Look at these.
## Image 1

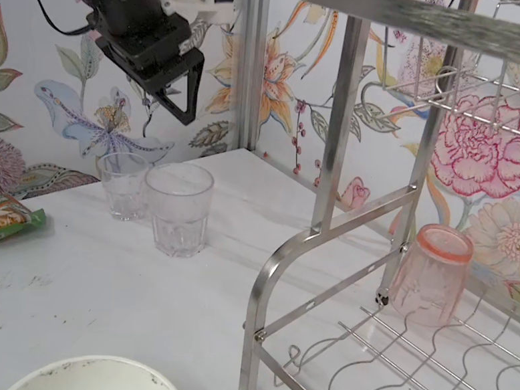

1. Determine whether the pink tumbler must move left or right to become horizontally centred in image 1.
Left
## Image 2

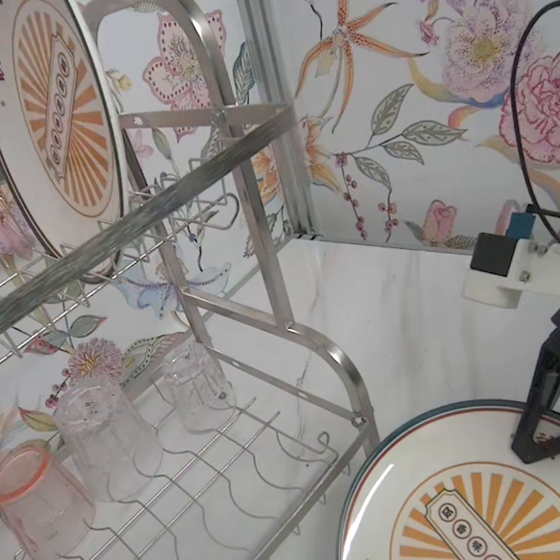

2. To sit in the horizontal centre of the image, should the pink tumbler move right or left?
Right
